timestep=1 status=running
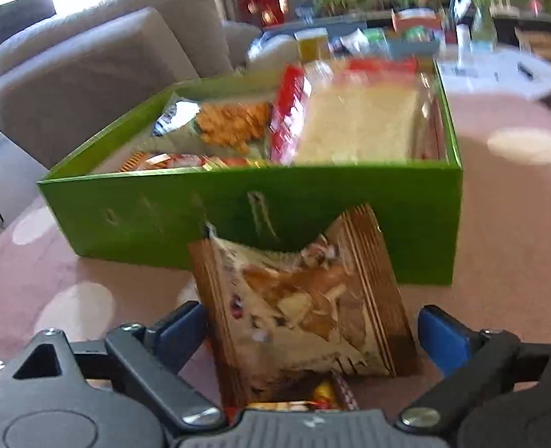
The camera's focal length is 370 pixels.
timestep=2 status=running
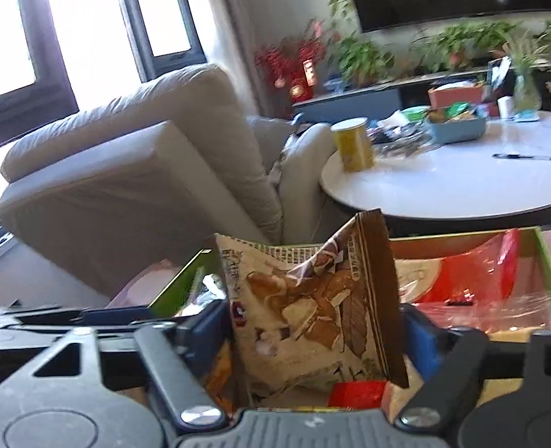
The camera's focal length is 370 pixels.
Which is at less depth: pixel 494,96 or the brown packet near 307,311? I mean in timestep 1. the brown packet near 307,311
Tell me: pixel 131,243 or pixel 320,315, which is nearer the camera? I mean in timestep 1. pixel 320,315
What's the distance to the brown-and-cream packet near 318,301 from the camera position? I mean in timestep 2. roughly 5.0 inches
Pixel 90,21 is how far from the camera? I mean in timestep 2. roughly 55.7 inches
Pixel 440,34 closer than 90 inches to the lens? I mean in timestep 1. yes
